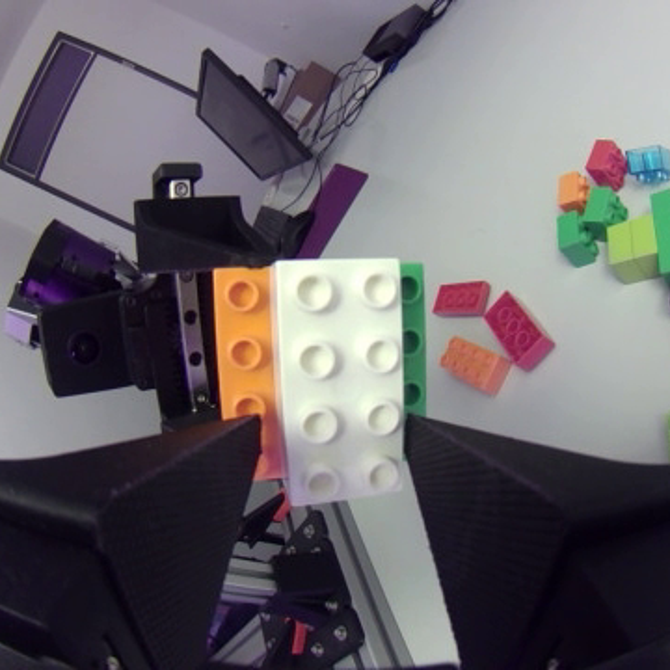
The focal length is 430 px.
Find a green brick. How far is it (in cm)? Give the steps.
Pixel: (415, 371)
Endpoints: (412, 263), (416, 413)
Size in the image = sqrt((416 - 412)**2 + (413 - 263)**2) = 150 px
True size ~ 4.4 cm
Distance = focal length * true size / size in the image = 430 * 4.4 / 150 = 12.6 cm
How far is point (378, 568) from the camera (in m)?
0.34
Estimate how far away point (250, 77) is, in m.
2.35
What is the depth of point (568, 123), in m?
0.36
